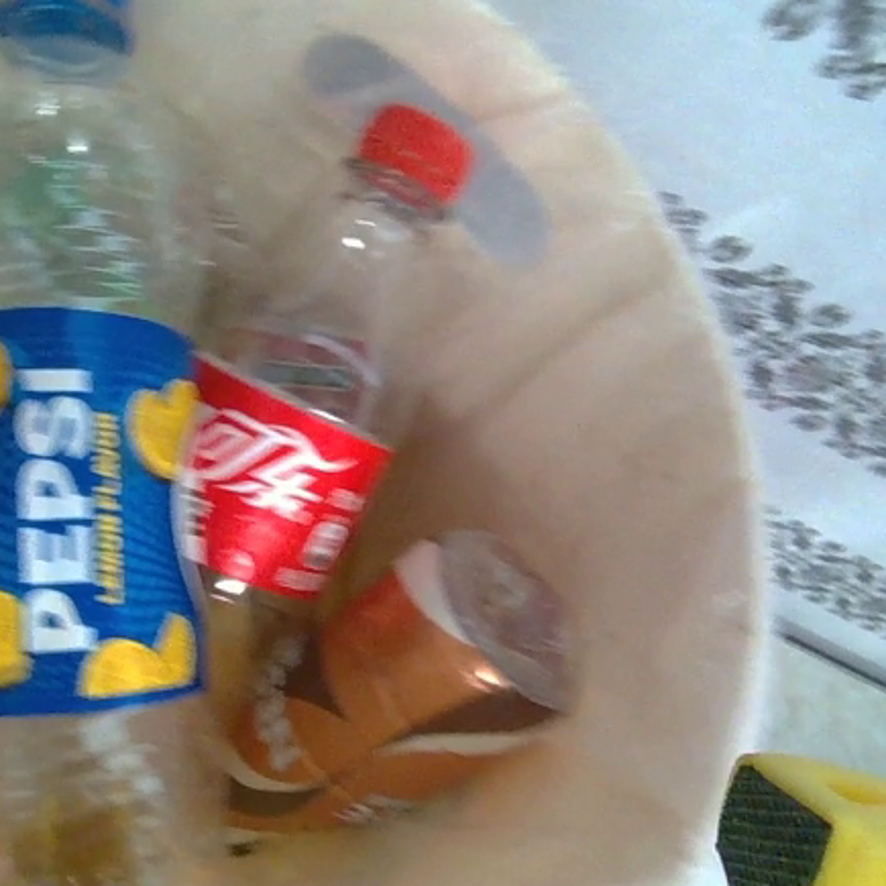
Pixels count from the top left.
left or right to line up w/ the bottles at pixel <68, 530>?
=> left
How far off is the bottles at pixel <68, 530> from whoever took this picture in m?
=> approx. 0.152 metres
